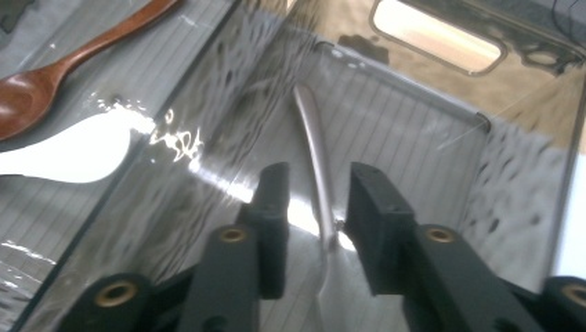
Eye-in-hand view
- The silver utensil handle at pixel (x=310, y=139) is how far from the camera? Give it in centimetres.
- 21.1cm.
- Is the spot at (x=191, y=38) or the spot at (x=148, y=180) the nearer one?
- It looks like the spot at (x=148, y=180) is nearer.
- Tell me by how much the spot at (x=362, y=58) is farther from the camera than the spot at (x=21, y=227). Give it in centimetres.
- by 5.3cm
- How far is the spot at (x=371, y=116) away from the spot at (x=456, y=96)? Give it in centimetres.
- That's roughly 6.8cm.
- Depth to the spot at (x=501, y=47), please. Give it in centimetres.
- That's 18.4cm.
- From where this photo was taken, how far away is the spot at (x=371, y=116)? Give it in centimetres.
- Somewhere near 22.5cm.
